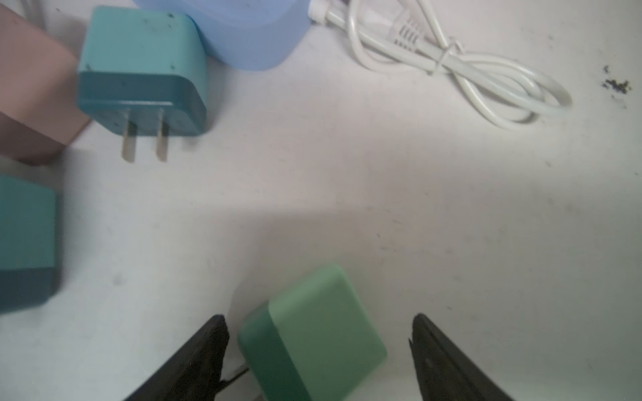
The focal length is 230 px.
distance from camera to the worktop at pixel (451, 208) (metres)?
~0.132 metres
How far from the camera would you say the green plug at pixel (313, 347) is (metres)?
~0.084 metres
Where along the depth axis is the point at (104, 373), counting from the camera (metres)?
~0.091 metres
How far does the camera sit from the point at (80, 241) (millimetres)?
~97 millimetres
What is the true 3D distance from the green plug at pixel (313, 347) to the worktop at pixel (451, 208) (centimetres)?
~10.4 centimetres
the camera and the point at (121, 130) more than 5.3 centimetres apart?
Yes
